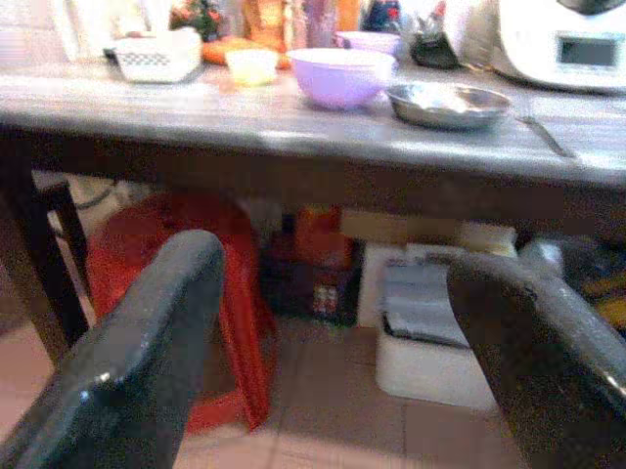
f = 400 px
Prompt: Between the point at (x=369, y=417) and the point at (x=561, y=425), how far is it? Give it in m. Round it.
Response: ~0.95 m

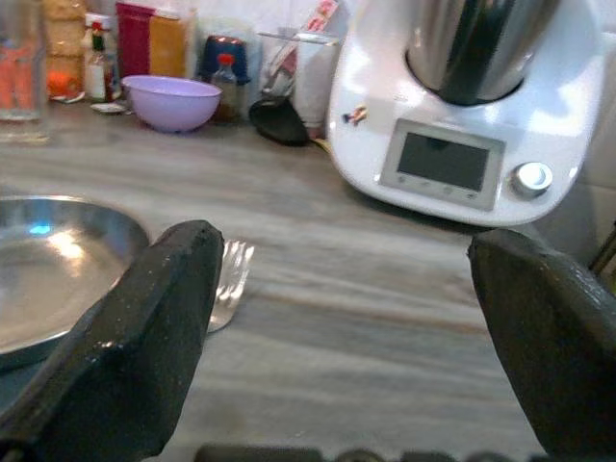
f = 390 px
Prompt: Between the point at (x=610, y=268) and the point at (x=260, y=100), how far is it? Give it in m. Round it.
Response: ~0.61 m

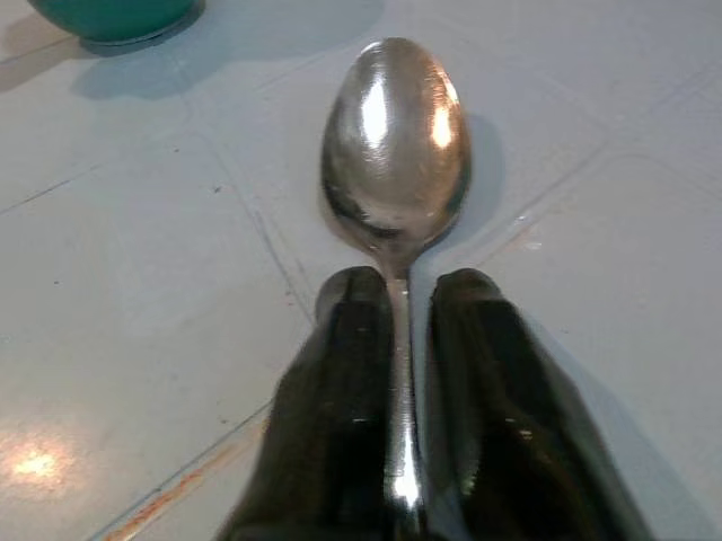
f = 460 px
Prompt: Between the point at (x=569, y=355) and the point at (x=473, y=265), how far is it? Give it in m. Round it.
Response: ~0.03 m

